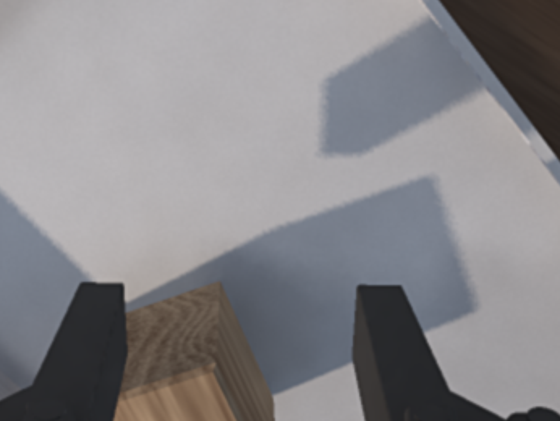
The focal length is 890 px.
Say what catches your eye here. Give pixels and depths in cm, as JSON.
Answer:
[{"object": "block", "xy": [188, 416], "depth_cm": 17.5}, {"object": "tray", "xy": [241, 156], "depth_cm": 19.0}]

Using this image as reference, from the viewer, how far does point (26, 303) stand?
20.3 cm

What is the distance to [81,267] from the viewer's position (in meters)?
0.199

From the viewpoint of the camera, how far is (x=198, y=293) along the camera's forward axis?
19.9cm

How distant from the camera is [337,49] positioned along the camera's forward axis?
0.181 m

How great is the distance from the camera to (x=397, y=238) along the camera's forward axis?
19.9cm

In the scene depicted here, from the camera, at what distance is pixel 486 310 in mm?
208
